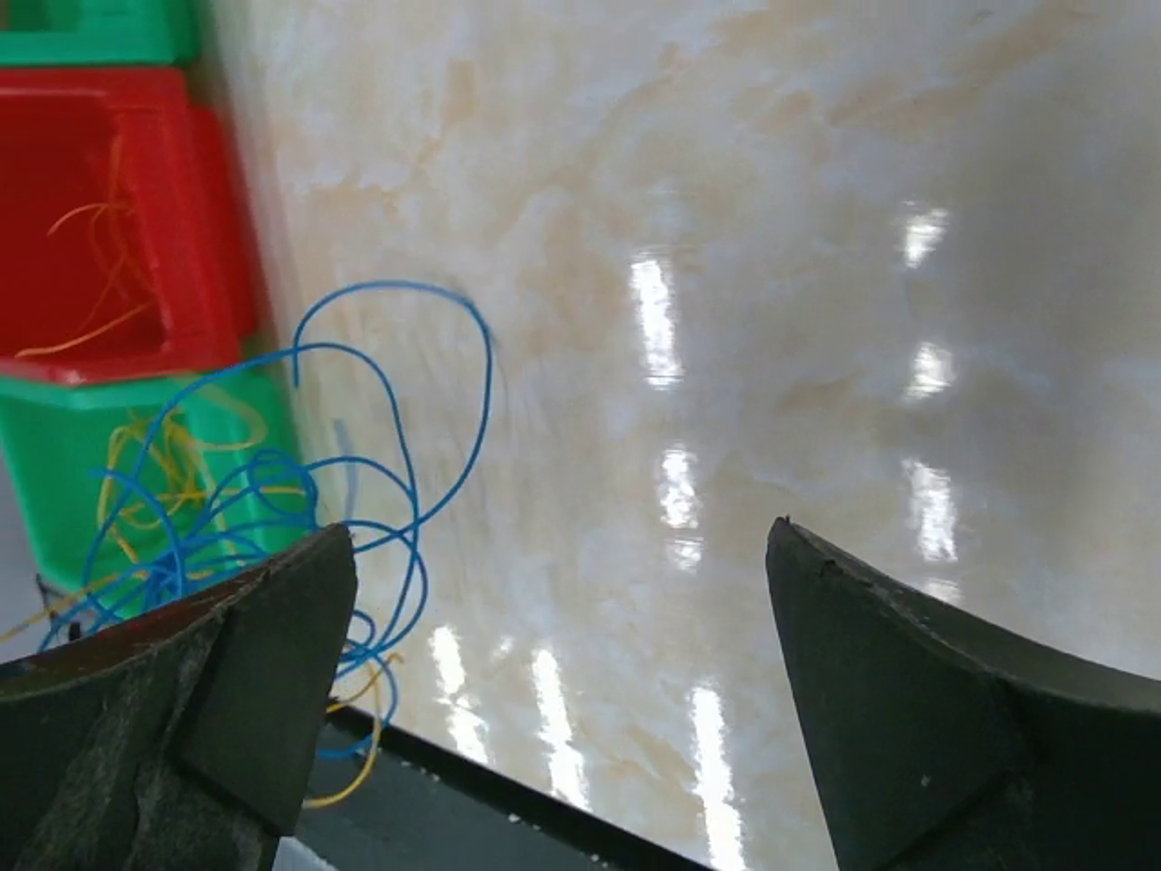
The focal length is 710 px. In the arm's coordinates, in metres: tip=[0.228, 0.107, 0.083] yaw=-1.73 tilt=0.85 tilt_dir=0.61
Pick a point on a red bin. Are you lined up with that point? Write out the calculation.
Red bin: at (131, 271)
Where the gripper would land if it went straight down: (723, 452)
Gap right in the picture ≈ -0.365 m
Gap up in the picture ≈ 0.033 m
Picture right, in the arm's axes = (cos(yaw), sin(yaw)) = (cos(-1.73), sin(-1.73)) = (-0.159, -0.987)
Picture up, in the arm's axes = (-sin(yaw), cos(yaw)) = (0.987, -0.159)
Move = gap right × picture right + gap up × picture up = -0.365 × (-0.159, -0.987) + 0.033 × (0.987, -0.159) = (0.091, 0.355) m
Goal = tip + move = (0.228, 0.107) + (0.091, 0.355) = (0.319, 0.462) m
Length of the move = √(0.091² + 0.355²) = 0.366 m
Lined up (within 0.02 m)? 0.366 ≥ 0.02, so no
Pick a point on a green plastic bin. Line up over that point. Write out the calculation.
Green plastic bin: at (42, 31)
Where the gripper would land if it went straight down: (723, 452)
Gap right in the picture ≈ -0.268 m
Gap up in the picture ≈ 0.130 m
Picture right, in the arm's axes = (cos(yaw), sin(yaw)) = (cos(-1.73), sin(-1.73)) = (-0.159, -0.987)
Picture up, in the arm's axes = (-sin(yaw), cos(yaw)) = (0.987, -0.159)
Move = gap right × picture right + gap up × picture up = -0.268 × (-0.159, -0.987) + 0.130 × (0.987, -0.159) = (0.171, 0.244) m
Goal = tip + move = (0.228, 0.107) + (0.171, 0.244) = (0.399, 0.351) m
Length of the move = √(0.171² + 0.244²) = 0.298 m
Lined up to begin with (within 0.02 m)? 0.298 ≥ 0.02, so no
